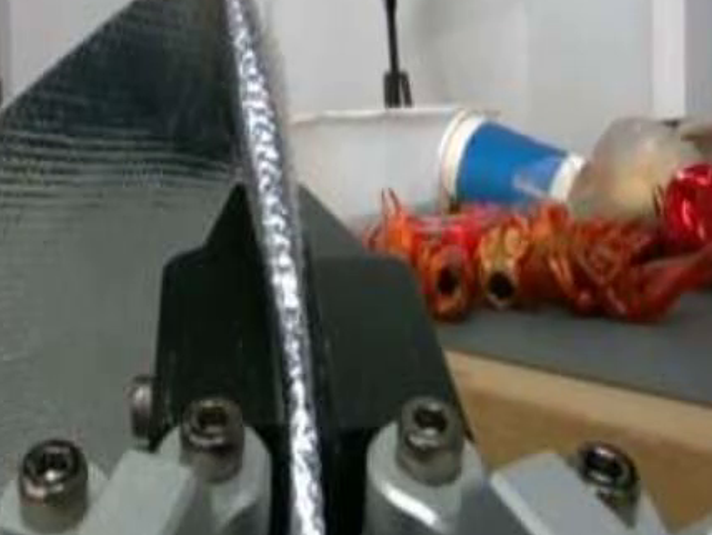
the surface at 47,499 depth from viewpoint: 8.4 cm
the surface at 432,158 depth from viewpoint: 75.7 cm
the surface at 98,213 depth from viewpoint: 16.6 cm
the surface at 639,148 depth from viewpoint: 64.0 cm
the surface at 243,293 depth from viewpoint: 12.2 cm
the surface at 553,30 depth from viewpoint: 101.5 cm
